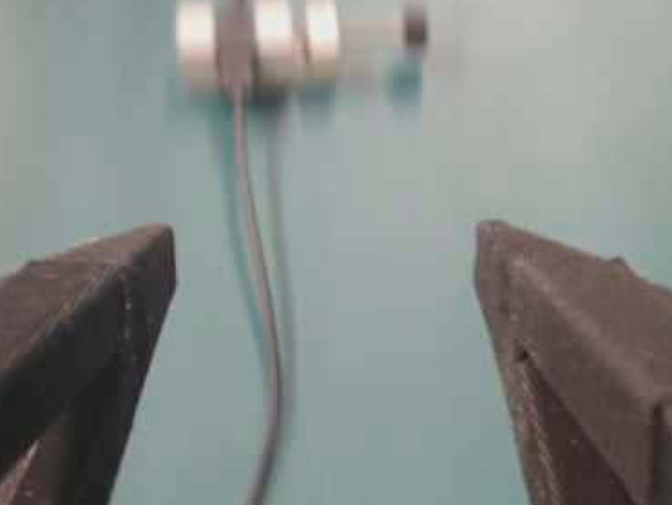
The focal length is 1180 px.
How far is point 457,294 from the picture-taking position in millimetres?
414

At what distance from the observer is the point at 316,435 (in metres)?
0.38

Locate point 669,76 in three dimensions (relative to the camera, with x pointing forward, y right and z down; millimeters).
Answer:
(488, 138, -73)

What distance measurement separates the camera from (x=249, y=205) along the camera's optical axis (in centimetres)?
43.9

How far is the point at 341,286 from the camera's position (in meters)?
0.42

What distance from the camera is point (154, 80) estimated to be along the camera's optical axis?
489 mm

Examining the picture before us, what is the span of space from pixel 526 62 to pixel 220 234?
0.515ft

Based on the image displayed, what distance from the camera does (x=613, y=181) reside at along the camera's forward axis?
448 millimetres

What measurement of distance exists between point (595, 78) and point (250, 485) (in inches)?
9.19

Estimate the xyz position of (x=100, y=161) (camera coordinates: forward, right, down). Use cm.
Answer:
(45.8, -9.2, -3.5)

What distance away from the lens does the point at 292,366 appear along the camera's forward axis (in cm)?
39.3

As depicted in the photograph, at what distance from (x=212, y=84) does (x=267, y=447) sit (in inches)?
6.50

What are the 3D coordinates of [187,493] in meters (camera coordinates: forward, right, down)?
(0.361, -0.045, 0.074)

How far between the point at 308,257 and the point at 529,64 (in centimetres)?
14.1

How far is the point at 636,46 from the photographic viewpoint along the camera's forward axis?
502mm

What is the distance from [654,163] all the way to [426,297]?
11.2cm

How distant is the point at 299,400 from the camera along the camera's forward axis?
1.258ft

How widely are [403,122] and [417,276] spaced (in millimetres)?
83
